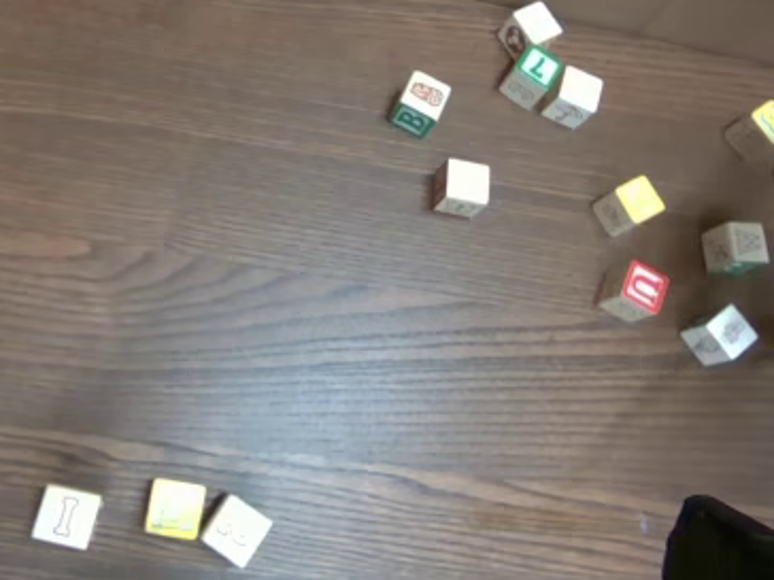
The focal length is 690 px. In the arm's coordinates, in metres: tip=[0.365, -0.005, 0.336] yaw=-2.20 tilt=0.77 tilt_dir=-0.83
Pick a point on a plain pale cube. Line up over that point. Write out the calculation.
Plain pale cube: pixel (241, 525)
Going straight down, the gripper lands at: (189, 504)
Gap right in the image ≈ 0.029 m
Gap up in the image ≈ -0.011 m
Image right, in the arm's axes = (cos(yaw), sin(yaw)) = (cos(-2.20), sin(-2.20)) = (-0.589, -0.808)
Image up, in the arm's axes = (-sin(yaw), cos(yaw)) = (0.808, -0.589)
Move = gap right × image right + gap up × image up = 0.029 × (-0.589, -0.808) + (-0.011) × (0.808, -0.589) = (-0.026, -0.017) m
Target = tip + move = (0.365, -0.005) + (-0.026, -0.017) = (0.339, -0.022) m
Distance to move = √((-0.026)² + (-0.017)²) = 0.031 m
Lined up before the move (within 0.02 m)? 0.031 ≥ 0.02, so no
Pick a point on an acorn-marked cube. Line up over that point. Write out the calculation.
Acorn-marked cube: pixel (419, 107)
Going straight down, the gripper lands at: (189, 504)
Gap right in the image ≈ 0.144 m
Gap up in the image ≈ 0.269 m
Image right, in the arm's axes = (cos(yaw), sin(yaw)) = (cos(-2.20), sin(-2.20)) = (-0.589, -0.808)
Image up, in the arm's axes = (-sin(yaw), cos(yaw)) = (0.808, -0.589)
Move = gap right × image right + gap up × image up = 0.144 × (-0.589, -0.808) + 0.269 × (0.808, -0.589) = (0.133, -0.275) m
Target = tip + move = (0.365, -0.005) + (0.133, -0.275) = (0.498, -0.280) m
Distance to move = √(0.133² + (-0.275)²) = 0.305 m
Lined up before the move (within 0.02 m)? 0.305 ≥ 0.02, so no
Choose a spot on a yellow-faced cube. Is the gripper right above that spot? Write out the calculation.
Yellow-faced cube: pixel (175, 498)
Going straight down, the gripper lands at: (189, 504)
Gap right in the image ≈ -0.009 m
Gap up in the image ≈ 0.004 m
Image right, in the arm's axes = (cos(yaw), sin(yaw)) = (cos(-2.20), sin(-2.20)) = (-0.589, -0.808)
Image up, in the arm's axes = (-sin(yaw), cos(yaw)) = (0.808, -0.589)
Move = gap right × image right + gap up × image up = -0.009 × (-0.589, -0.808) + 0.004 × (0.808, -0.589) = (0.009, 0.005) m
Target = tip + move = (0.365, -0.005) + (0.009, 0.005) = (0.374, 0.000) m
Distance to move = √(0.009² + 0.005²) = 0.010 m
Lined up (within 0.02 m)? 0.010 < 0.02, so yes
